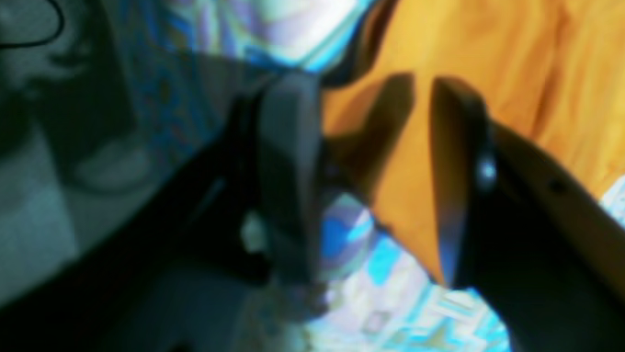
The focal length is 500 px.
Estimate how far from the lens the surface at (240,56) is. 11.4 cm
Looking at this photo, what's the depth of the surface at (384,108)? 12.3 cm
Give the depth of the surface at (454,221) relative to the camera. 9.1 cm
Can you tell me whether the surface at (544,186) or the surface at (248,10) is closer to the camera? The surface at (544,186)
What is the depth value of the surface at (605,70)? 20.3 cm
Give me the range from the camera to the surface at (161,339). 6.9 cm
What's the 3D distance the surface at (384,108) to the surface at (248,10)? 4.0 cm
What distance is there between the surface at (605,70) and the surface at (240,56)? 16.9 cm
